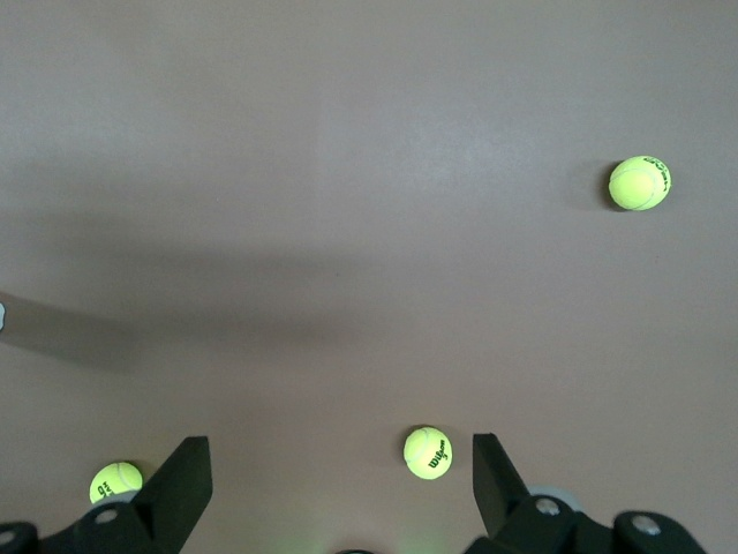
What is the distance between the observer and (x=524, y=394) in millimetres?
649

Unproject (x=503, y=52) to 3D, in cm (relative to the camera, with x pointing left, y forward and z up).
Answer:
(-16.6, 56.0, 28.6)

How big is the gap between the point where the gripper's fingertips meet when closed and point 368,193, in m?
0.47

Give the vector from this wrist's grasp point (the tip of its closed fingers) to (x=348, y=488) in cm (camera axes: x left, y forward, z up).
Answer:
(2.5, 52.3, -26.5)

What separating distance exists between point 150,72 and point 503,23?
455mm

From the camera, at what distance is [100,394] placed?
66.5 cm

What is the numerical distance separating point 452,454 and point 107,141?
2.159 ft

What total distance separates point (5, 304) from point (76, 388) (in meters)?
0.16

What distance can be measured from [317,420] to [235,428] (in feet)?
0.41

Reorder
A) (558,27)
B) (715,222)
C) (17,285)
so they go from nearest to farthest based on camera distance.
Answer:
(558,27), (715,222), (17,285)

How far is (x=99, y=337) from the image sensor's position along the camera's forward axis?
0.65m

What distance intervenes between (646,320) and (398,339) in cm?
35.0

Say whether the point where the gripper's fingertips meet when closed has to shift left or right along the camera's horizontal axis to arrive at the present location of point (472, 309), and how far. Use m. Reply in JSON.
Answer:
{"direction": "right", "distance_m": 0.152}

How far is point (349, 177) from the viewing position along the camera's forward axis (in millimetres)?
595

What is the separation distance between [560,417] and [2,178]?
2.807ft

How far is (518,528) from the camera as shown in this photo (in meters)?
0.10

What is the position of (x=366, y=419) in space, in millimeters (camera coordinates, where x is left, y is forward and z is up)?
(8, 663, -209)

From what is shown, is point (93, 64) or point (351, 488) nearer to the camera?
point (93, 64)

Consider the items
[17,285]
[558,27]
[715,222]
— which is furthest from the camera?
[17,285]

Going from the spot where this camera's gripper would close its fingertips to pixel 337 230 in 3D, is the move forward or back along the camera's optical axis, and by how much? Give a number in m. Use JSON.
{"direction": "forward", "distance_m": 0.445}

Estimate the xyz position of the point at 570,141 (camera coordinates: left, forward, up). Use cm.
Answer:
(-25.9, 57.9, 17.9)

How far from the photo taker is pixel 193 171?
59.7 cm

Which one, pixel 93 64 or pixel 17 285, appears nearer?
pixel 93 64

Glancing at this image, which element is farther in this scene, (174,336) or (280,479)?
(280,479)

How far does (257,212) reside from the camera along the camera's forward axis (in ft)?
1.99

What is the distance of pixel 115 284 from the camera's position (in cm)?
63.1

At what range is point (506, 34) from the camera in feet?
1.82
